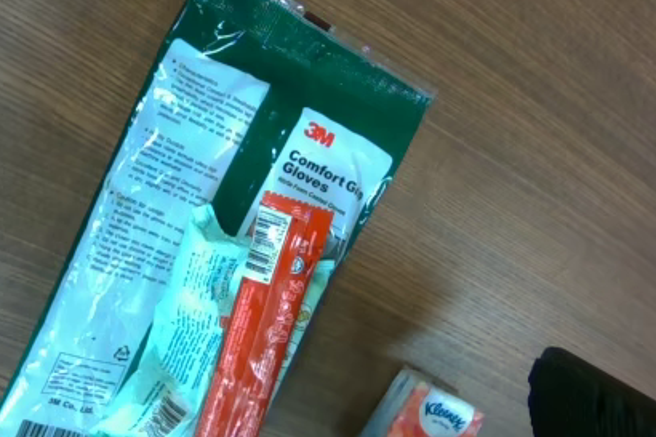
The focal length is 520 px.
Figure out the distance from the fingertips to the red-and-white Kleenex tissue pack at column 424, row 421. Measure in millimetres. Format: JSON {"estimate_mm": 236}
